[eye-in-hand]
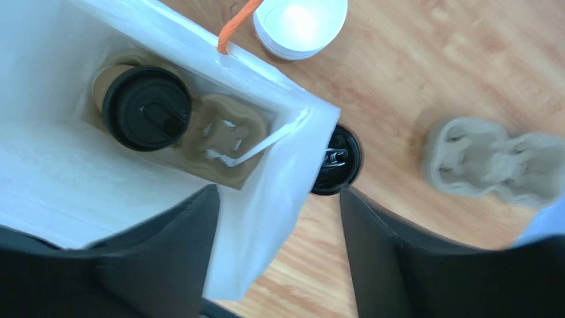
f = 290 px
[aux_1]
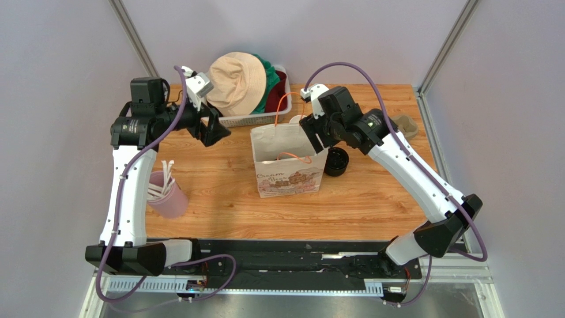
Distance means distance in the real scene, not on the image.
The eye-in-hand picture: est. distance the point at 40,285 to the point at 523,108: 60.1 cm.
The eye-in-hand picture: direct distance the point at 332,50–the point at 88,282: 40.9 cm.
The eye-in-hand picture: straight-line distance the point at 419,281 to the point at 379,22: 42.7 cm.
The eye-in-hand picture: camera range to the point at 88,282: 5.2 cm.
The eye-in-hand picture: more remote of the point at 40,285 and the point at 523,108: The point at 523,108.
